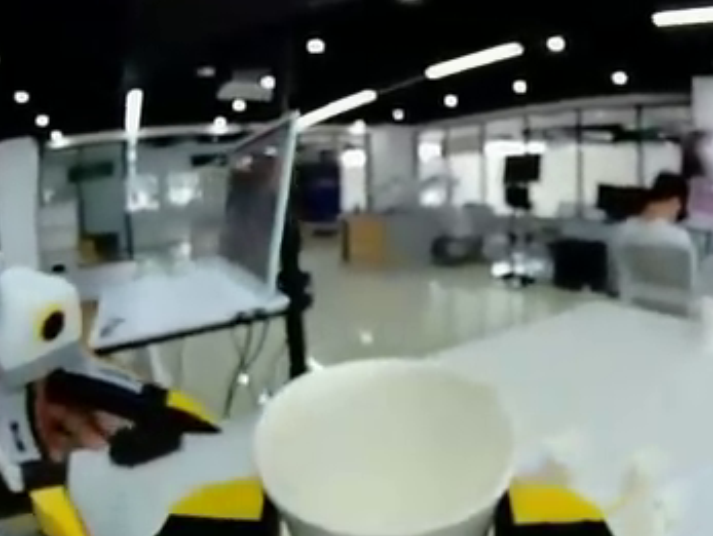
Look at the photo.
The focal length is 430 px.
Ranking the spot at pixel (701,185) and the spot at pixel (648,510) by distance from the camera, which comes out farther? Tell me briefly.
Probably the spot at pixel (701,185).

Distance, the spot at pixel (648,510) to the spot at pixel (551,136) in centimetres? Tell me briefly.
~555 centimetres

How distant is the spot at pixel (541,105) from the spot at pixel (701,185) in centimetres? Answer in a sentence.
It comes to 316 centimetres.

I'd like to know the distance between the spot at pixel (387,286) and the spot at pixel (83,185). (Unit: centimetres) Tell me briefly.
About 453 centimetres, straight-line.

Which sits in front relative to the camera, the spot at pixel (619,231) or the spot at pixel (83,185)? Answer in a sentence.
It looks like the spot at pixel (619,231) is nearer.

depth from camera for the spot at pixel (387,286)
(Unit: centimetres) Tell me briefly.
476 centimetres, roughly.

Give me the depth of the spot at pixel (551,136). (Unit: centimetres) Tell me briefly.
Estimated at 494 centimetres.

